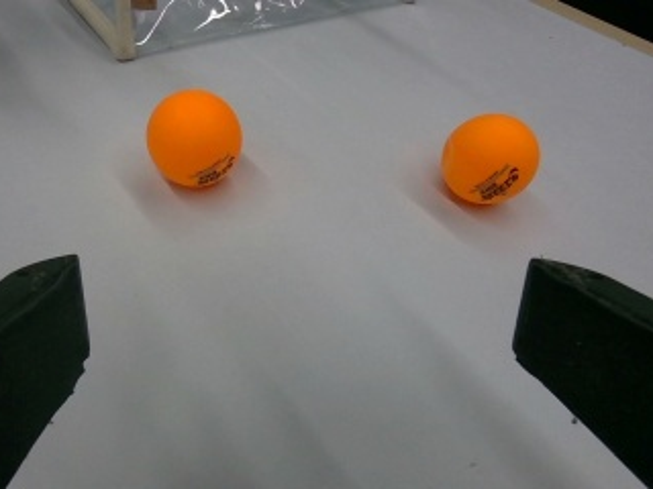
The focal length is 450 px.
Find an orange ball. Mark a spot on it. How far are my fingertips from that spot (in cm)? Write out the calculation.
Where the fingertips would meet: pixel (297, 269), depth ≈ 11.2 cm
Orange ball: pixel (192, 129), depth ≈ 17.3 cm
Forward = object depth − fingertip depth = 17.3 − 11.2 = 6.1 cm
Right of the fingertips ≈ -3.6 cm
Down from the fingertips ≈ -5.1 cm
Straight-line distance = √(forward² + right² + down²) = √(6.1² + (-3.6)² + (-5.1)²) = 8.7 cm
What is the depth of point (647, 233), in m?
0.208
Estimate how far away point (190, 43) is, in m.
0.283
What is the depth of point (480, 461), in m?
0.136
